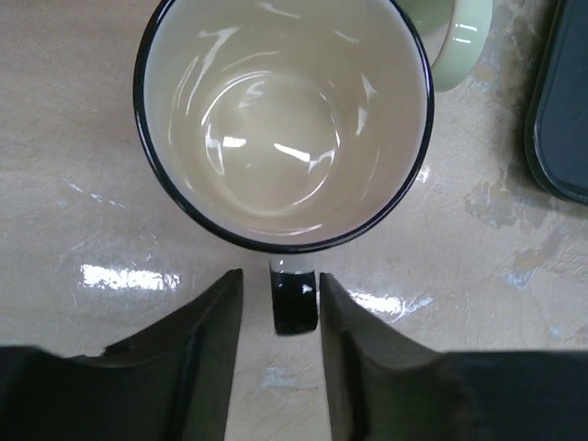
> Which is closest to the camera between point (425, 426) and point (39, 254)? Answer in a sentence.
Point (425, 426) is in front.
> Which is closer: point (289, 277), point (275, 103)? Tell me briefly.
Point (289, 277), I think.
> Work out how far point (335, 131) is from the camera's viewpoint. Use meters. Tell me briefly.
Somewhere near 0.176 m.
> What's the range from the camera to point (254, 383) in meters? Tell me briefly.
Close to 0.198 m.
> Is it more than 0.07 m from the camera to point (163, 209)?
Yes.
